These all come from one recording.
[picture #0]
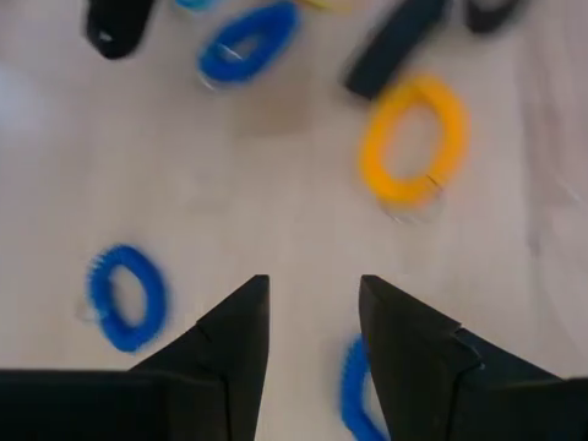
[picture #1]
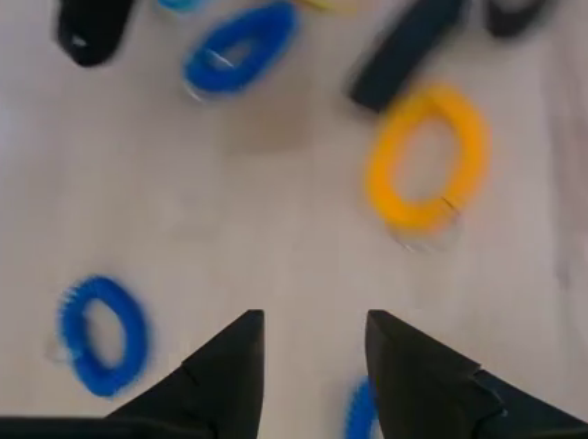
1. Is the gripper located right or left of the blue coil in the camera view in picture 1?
right
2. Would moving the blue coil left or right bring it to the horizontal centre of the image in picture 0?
right
